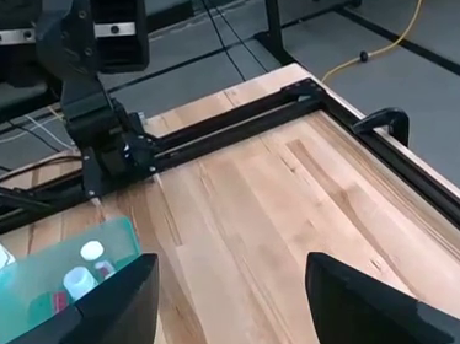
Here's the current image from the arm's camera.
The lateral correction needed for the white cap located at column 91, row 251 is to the left.
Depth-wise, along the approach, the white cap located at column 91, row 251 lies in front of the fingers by 340 mm.
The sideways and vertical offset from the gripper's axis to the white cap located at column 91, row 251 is 144 mm left and 175 mm down.
